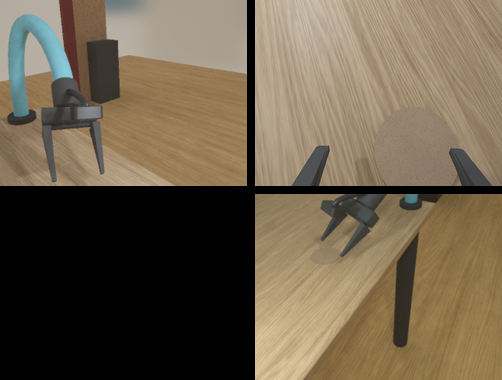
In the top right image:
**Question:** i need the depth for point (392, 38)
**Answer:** Maybe 19.8 cm.

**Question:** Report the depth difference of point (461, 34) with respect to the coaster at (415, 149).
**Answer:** Point (461, 34) is farther by 6.7 cm.

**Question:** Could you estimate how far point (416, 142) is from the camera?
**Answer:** Roughly 15.2 cm from the viewpoint.

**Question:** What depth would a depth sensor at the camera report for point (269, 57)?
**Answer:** That's 16.6 cm.

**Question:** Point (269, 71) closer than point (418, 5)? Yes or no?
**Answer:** Yes

